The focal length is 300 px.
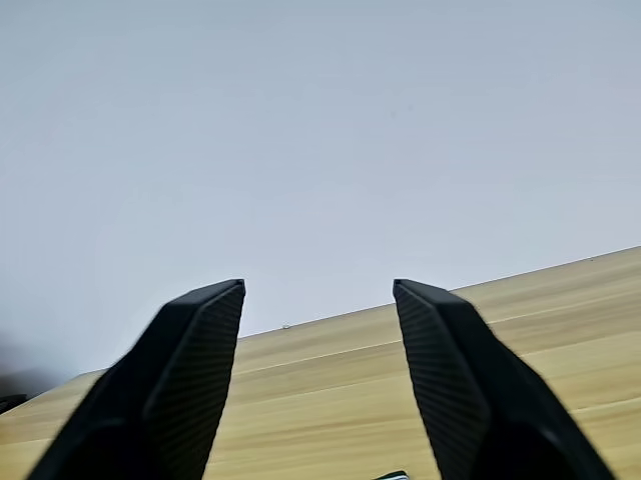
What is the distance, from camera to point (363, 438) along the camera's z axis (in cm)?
31.7

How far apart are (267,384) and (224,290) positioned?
458 mm

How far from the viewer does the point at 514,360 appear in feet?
0.200

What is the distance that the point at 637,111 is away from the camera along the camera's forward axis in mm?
554

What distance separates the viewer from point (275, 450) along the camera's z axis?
1.103ft

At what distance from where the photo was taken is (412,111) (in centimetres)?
63.4

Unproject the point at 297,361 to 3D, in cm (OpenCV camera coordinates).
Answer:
(-4.2, 18.7, 55.5)

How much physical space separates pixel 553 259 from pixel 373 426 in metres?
0.563

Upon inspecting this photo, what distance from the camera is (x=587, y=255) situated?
627mm

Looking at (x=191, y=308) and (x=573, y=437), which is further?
(x=191, y=308)

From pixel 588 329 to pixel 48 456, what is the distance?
0.505 metres

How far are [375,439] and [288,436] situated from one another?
0.104 m

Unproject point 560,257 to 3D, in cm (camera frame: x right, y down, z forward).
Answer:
(50.1, -0.4, 63.7)

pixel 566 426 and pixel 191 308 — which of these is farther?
pixel 191 308

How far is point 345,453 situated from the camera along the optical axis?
0.303m

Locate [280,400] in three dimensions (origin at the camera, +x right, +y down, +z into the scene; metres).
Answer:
(-0.057, 0.202, 0.435)

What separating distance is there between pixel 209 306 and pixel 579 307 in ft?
1.793

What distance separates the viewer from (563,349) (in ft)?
1.162

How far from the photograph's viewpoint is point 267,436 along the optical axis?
36.5cm

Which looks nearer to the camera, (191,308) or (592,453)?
(592,453)

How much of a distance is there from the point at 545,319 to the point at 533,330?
4.0cm
